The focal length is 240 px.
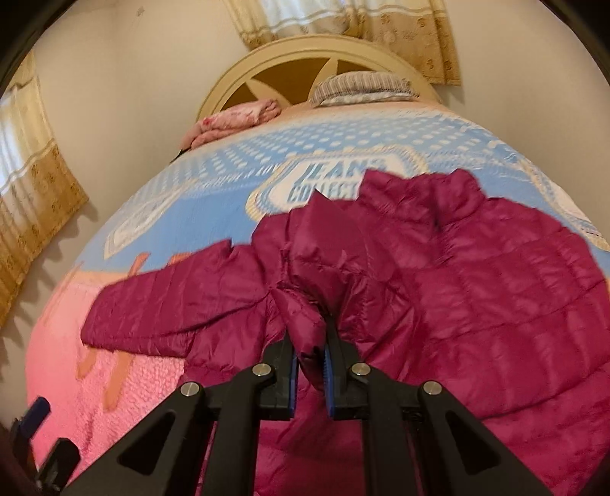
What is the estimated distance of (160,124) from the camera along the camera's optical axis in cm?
149.7

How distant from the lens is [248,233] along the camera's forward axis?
0.318 meters

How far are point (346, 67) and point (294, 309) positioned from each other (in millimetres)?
1572

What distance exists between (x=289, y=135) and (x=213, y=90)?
117.7 cm

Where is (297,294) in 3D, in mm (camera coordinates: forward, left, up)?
(117, 5, -17)

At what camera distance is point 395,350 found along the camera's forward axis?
0.133 metres

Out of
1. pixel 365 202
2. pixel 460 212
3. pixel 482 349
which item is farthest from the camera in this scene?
pixel 365 202

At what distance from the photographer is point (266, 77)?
1178 mm

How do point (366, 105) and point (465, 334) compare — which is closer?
point (465, 334)

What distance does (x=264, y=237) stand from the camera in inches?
10.01

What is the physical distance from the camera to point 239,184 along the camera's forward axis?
0.461 metres

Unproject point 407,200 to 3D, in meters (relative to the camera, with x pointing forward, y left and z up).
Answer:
(0.244, -0.114, 0.069)

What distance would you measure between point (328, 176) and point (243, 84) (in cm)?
143.1

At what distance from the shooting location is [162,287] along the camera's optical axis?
25.2cm

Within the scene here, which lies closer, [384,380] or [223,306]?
[384,380]

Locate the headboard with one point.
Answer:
(305,50)

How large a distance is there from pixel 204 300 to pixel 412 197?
0.812ft

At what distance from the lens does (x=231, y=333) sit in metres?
0.175
